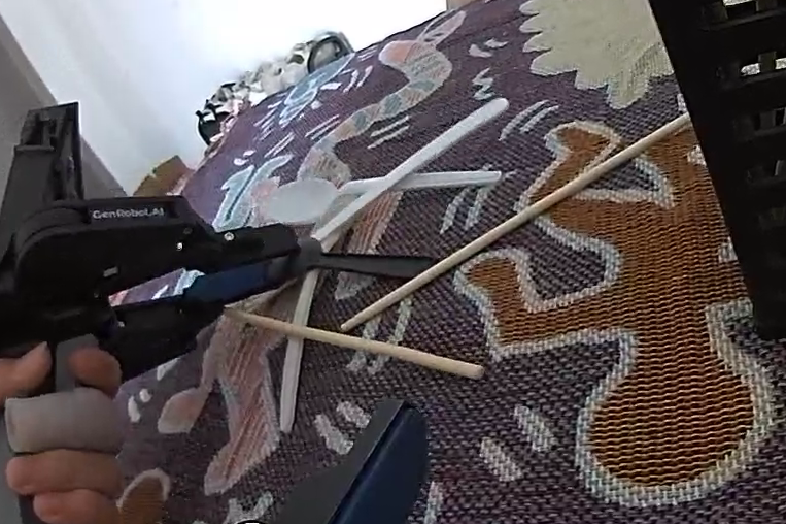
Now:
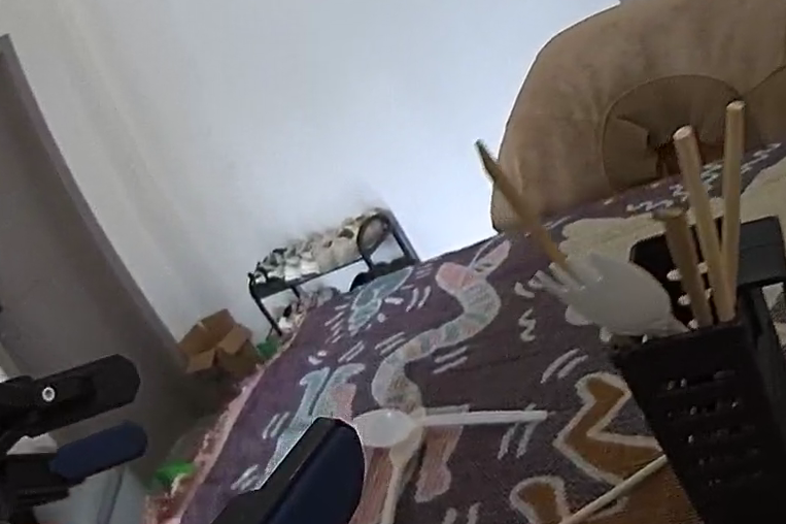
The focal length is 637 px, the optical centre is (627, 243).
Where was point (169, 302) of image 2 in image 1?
[117, 155]
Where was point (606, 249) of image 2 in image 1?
[581, 0]
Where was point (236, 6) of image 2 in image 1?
out of view
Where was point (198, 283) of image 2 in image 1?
[143, 129]
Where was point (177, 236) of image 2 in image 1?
[124, 86]
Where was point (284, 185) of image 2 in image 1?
[232, 16]
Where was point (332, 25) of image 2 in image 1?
out of view
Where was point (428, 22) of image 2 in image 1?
out of view
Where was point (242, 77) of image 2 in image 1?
out of view
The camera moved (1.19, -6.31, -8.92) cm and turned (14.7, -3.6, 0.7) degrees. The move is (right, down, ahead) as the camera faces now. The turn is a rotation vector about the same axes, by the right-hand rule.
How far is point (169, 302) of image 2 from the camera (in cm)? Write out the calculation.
Match in image 1: (117, 155)
Lens distortion: too large to triangulate
Estimated depth ≈ 239.3 cm
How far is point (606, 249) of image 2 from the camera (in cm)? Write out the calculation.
Match in image 1: (581, 0)
Lens distortion: too large to triangulate
Estimated depth ≈ 55.6 cm
